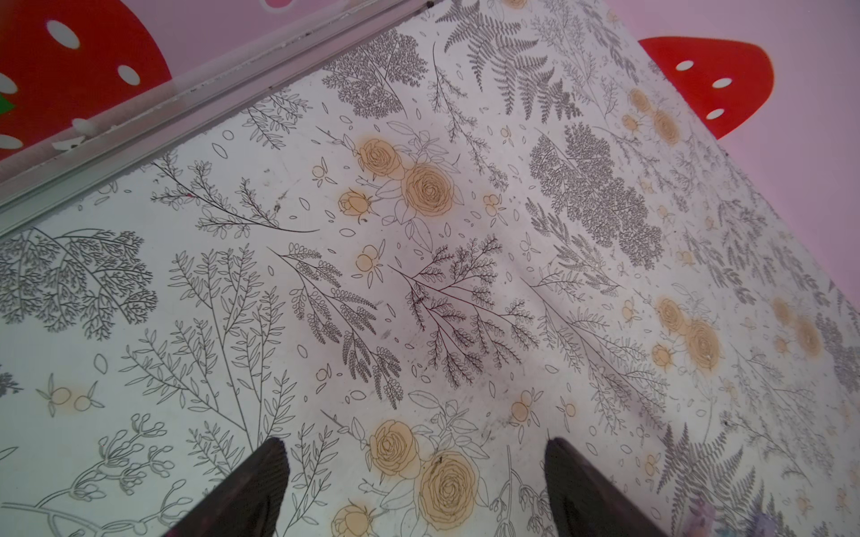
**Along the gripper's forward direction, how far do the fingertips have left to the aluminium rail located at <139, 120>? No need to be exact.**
Around 17 cm

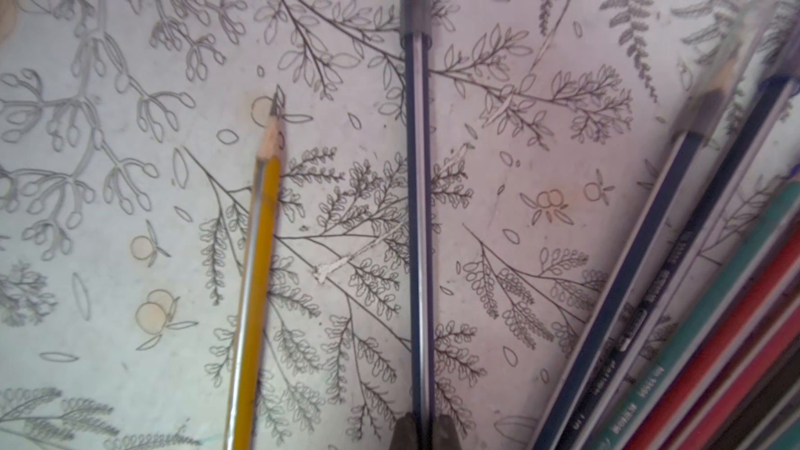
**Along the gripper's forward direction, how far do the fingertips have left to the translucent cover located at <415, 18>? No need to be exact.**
Around 5 cm

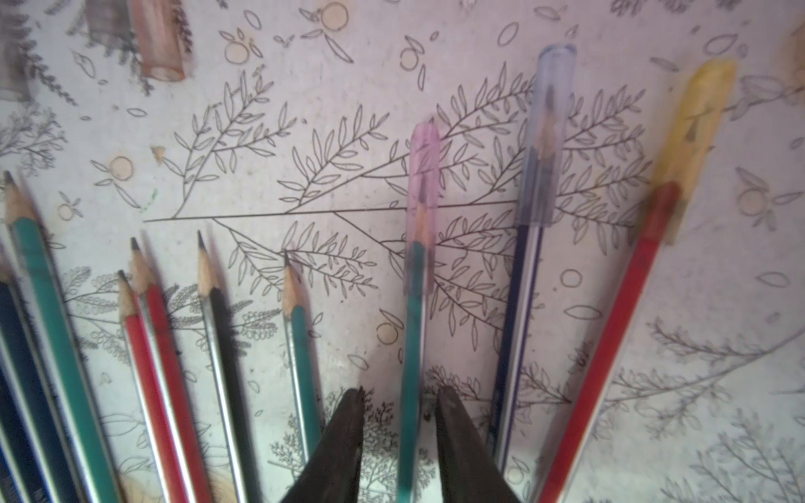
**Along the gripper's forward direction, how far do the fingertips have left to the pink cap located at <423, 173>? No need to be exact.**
Around 3 cm

